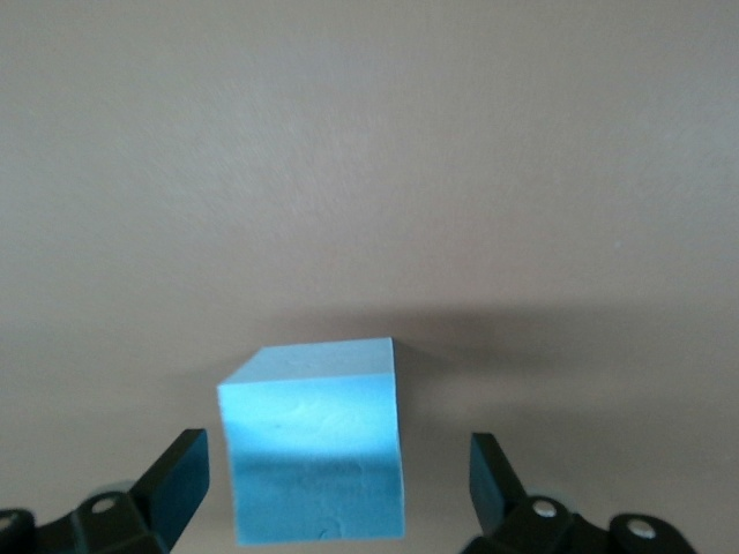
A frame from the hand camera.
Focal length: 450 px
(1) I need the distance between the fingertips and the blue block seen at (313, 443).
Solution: 2.1 centimeters
